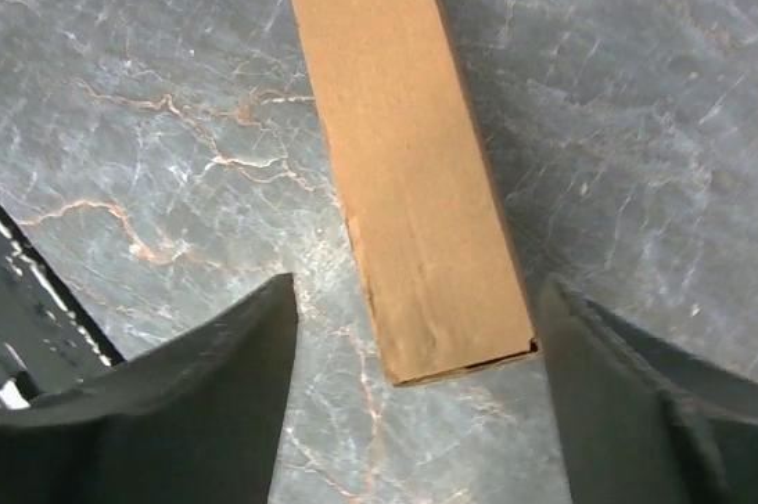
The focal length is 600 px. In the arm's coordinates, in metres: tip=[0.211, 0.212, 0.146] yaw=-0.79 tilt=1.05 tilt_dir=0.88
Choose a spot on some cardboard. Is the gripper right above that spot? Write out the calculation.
Cardboard: at (424, 219)
Spot straight below the gripper: (443, 291)
Offset right in the picture: about -0.006 m
Offset up in the picture: about 0.024 m
Picture right, in the arm's axes = (cos(yaw), sin(yaw)) = (cos(-0.79), sin(-0.79)) = (0.704, -0.710)
Picture up, in the arm's axes = (-sin(yaw), cos(yaw)) = (0.710, 0.704)
Move = offset right * picture right + offset up * picture up = -0.006 * (0.704, -0.710) + 0.024 * (0.710, 0.704) = (0.013, 0.021) m
New position = tip + move = (0.211, 0.212) + (0.013, 0.021) = (0.224, 0.233) m
Distance to move = sqrt(0.013^2 + 0.021^2) = 0.025 m
Lined up (within 0.02 m)? 0.025 >= 0.02, so no
